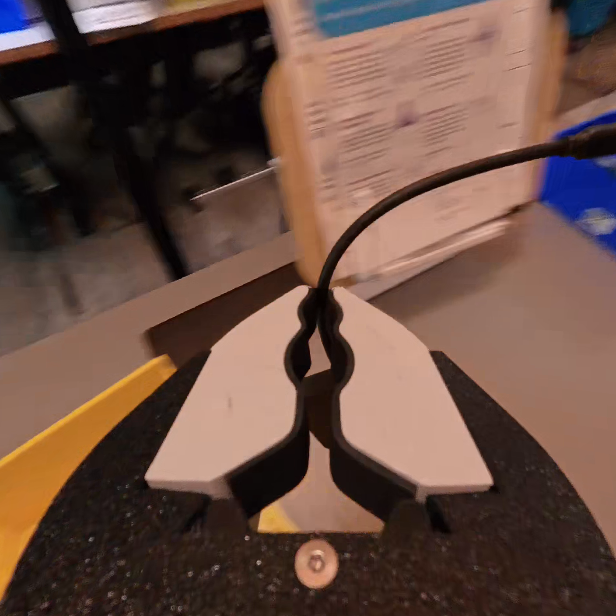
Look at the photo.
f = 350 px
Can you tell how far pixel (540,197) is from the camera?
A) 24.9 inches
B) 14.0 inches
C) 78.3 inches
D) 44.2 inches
A
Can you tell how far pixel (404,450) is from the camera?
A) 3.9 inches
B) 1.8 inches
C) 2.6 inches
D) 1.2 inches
C
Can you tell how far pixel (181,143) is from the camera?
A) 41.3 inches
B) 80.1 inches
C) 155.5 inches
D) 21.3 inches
B
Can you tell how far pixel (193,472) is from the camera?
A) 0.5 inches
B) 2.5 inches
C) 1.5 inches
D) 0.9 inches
B
